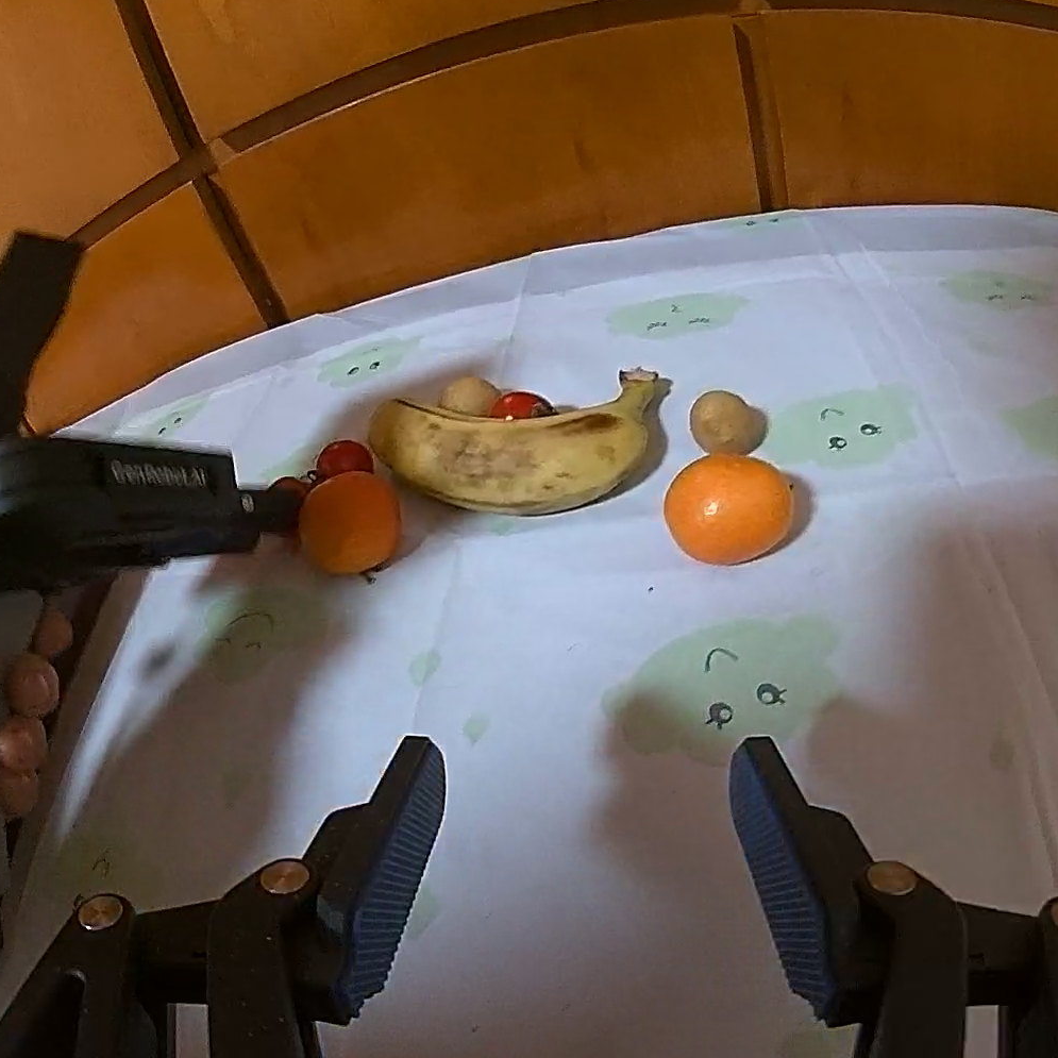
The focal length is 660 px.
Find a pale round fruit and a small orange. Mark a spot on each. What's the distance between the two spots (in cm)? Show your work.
Pale round fruit: pixel (720, 420), depth: about 22.5 cm
Small orange: pixel (726, 507), depth: about 18.8 cm
Offset in the image plane: about 3.6 cm
Depth offset = 22.5 - 18.8 = 3.7 cm
Total distance = sqrt(offset in the image plane^2 + depth offset^2) = sqrt(3.6^2 + 3.7^2) = 5.2 cm
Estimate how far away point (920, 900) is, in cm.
6.8
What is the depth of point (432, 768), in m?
0.111
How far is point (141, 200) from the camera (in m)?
0.362
